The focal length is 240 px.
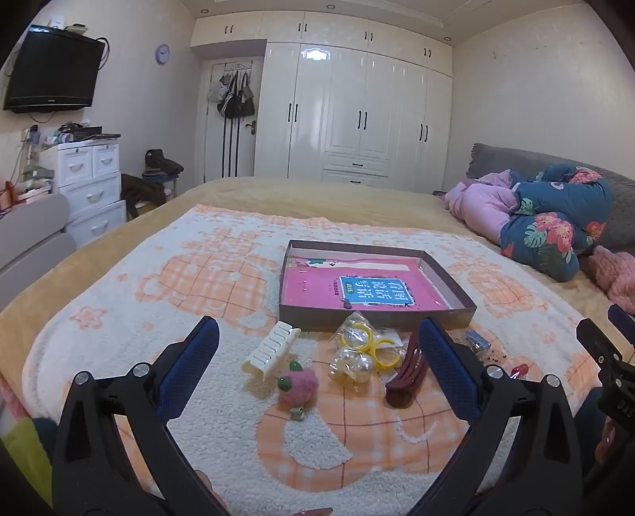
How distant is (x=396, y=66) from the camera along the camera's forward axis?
7.205 feet

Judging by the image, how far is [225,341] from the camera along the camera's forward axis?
0.260 meters

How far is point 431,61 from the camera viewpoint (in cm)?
214.1

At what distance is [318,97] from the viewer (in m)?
2.359

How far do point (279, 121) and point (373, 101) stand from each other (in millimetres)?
1116

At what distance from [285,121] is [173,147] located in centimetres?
136.0

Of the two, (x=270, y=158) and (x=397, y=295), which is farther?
(x=270, y=158)

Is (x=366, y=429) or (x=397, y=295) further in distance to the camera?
(x=397, y=295)

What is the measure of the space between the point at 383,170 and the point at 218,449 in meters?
2.945

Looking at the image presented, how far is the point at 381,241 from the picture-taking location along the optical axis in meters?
0.632

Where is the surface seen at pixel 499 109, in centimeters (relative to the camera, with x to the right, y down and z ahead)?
(178.3, -140.1, 158.2)

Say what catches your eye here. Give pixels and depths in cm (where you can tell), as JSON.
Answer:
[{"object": "shallow brown box", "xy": [377, 316], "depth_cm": 30.1}, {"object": "clear bag", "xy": [365, 349]}, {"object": "pink pompom tie", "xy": [299, 383]}, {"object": "dark red hair clip", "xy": [405, 377], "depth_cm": 21.6}]

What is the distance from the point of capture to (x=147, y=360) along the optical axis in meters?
0.205

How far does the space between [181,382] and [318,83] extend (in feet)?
9.712

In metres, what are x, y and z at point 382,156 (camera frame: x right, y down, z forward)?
(0.771, -1.133, 2.649)

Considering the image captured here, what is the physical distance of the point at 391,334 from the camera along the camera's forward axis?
0.296 m

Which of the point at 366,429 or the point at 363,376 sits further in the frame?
the point at 363,376

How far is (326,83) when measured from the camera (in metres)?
2.290
